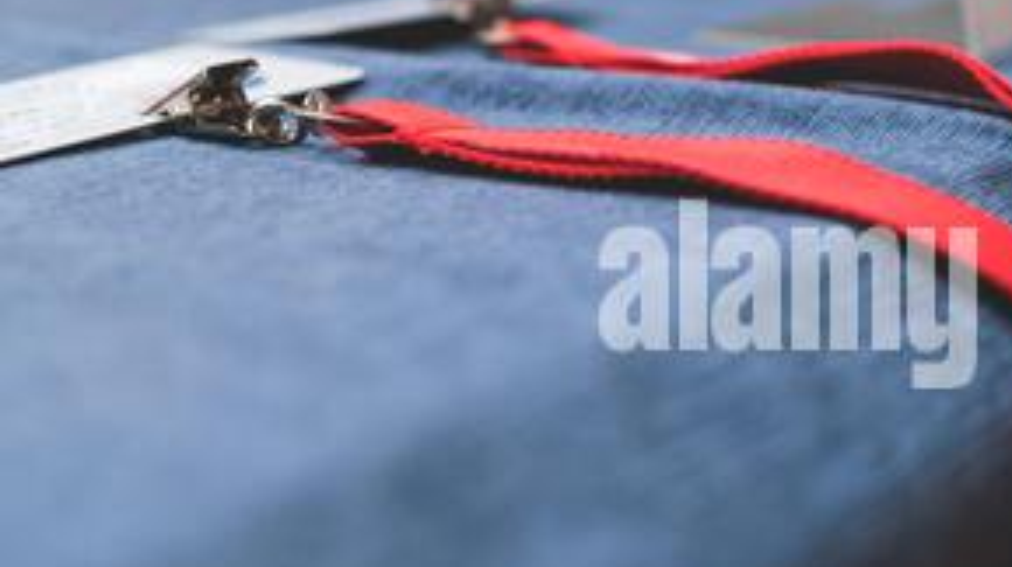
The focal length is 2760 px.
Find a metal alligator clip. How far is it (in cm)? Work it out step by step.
Position in the image: (243, 110)
Edges: (155, 103), (351, 120)
Apparent span = √((351 − 155)² + (120 − 103)²) = 197 px
Physical span ≈ 3.7 cm
Distance = focal length × physical span / apparent span = 2760 × 3.7 / 197 = 51.8 cm
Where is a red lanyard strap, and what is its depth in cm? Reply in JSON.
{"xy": [1010, 271], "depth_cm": 44.9}
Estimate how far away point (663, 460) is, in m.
0.397
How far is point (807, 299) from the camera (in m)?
0.439
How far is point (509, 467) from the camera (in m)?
0.386
